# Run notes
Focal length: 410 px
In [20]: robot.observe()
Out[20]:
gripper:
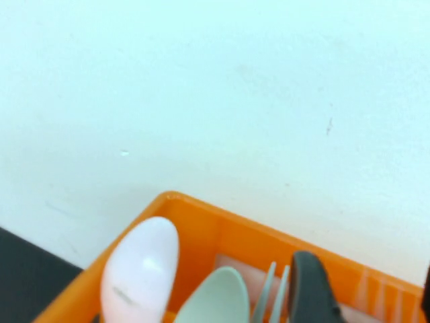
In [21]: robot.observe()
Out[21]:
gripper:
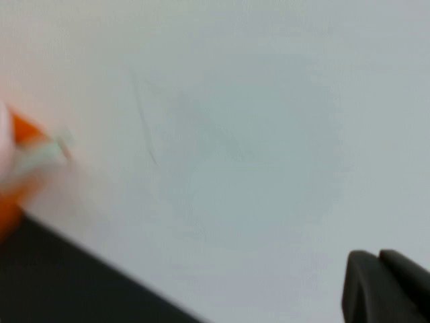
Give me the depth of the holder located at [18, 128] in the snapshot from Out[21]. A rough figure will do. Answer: 463 millimeters
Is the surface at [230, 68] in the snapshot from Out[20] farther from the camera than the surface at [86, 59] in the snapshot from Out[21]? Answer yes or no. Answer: no
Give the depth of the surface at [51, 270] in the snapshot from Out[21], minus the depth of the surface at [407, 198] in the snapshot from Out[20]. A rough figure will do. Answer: 231 millimeters
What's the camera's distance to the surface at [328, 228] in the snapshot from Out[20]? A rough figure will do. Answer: 274 millimeters
